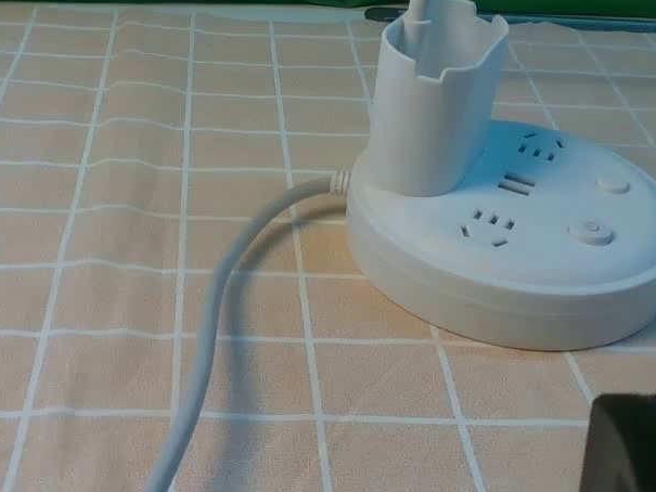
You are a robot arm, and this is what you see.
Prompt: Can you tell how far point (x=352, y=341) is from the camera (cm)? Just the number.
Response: 36.6

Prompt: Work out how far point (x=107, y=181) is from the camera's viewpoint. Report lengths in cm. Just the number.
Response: 43.7

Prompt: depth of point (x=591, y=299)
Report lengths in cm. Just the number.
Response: 35.3

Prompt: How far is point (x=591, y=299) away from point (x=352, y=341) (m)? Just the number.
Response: 0.087

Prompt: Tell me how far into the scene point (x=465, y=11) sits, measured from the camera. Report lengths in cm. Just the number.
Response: 39.4

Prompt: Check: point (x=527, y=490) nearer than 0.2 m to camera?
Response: no

